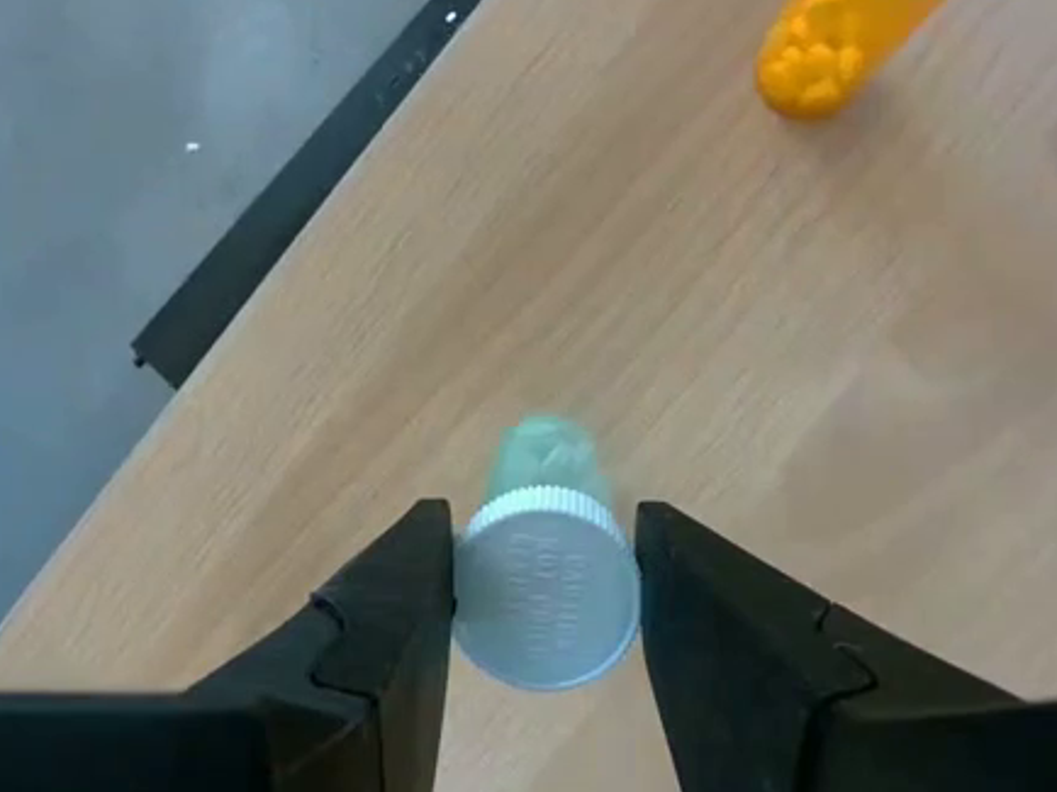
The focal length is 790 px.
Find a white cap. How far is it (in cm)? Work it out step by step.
Position in the image: (546, 583)
Opposite edges: (546, 486), (546, 688)
Size in pixels = 688 - 486 = 202 px
True size ~ 2.7 cm
Depth = focal length * true size / size in pixels = 790 * 2.7 / 202 = 10.6 cm
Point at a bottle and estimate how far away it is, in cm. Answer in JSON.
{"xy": [860, 3], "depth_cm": 13.4}
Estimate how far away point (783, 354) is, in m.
0.17
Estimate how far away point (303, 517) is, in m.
0.17
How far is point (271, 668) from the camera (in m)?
0.06
